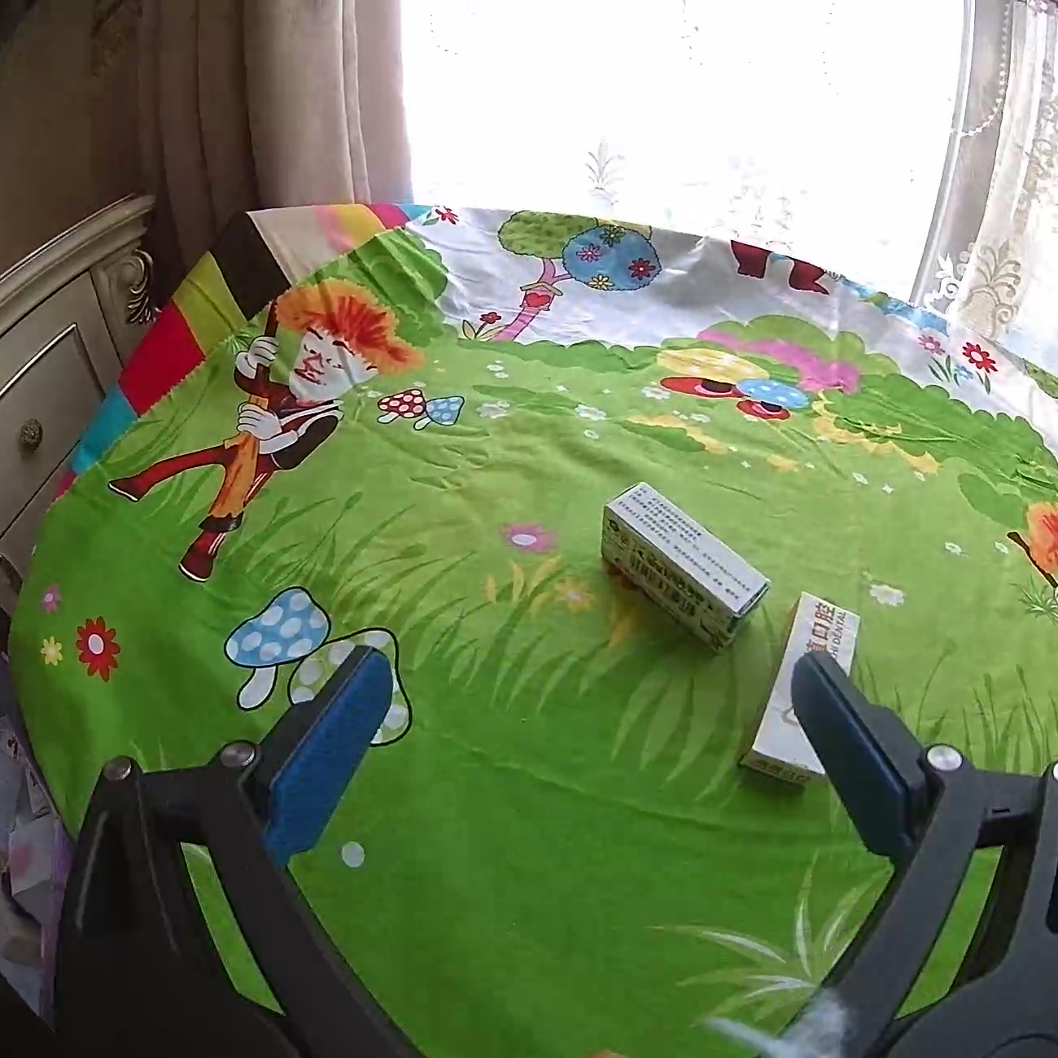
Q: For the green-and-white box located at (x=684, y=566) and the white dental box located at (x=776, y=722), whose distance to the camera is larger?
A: The green-and-white box.
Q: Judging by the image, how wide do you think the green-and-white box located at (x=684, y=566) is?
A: 3.8 cm.
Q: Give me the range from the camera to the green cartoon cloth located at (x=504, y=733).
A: 16.8 cm.
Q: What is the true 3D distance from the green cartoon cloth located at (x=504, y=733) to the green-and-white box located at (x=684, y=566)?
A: 9.2 cm.
